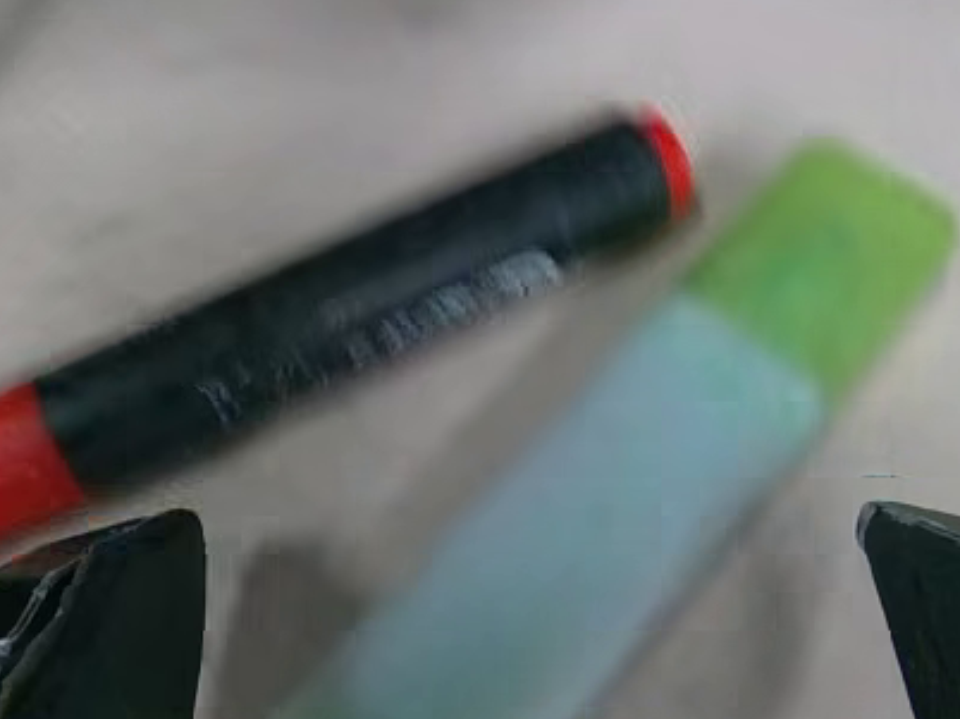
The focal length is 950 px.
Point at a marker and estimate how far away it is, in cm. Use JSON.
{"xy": [185, 385], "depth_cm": 11.7}
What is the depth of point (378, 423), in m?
0.126
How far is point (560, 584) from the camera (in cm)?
10.9
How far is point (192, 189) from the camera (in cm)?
14.3
